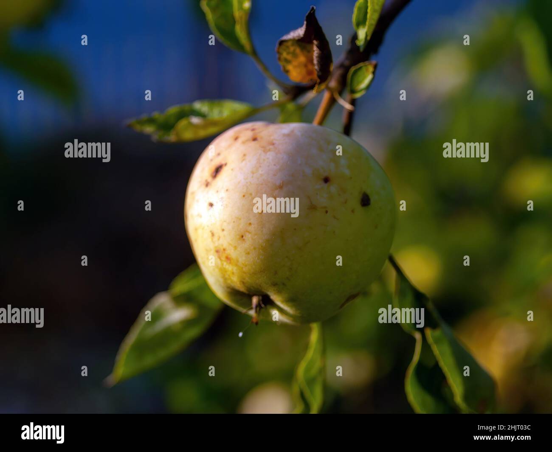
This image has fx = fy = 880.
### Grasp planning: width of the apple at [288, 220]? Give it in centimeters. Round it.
7

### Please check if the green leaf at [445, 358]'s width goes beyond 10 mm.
yes

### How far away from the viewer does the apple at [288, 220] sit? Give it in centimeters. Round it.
28

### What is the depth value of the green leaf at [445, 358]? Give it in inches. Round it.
12

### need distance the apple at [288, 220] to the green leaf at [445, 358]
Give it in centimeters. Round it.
8

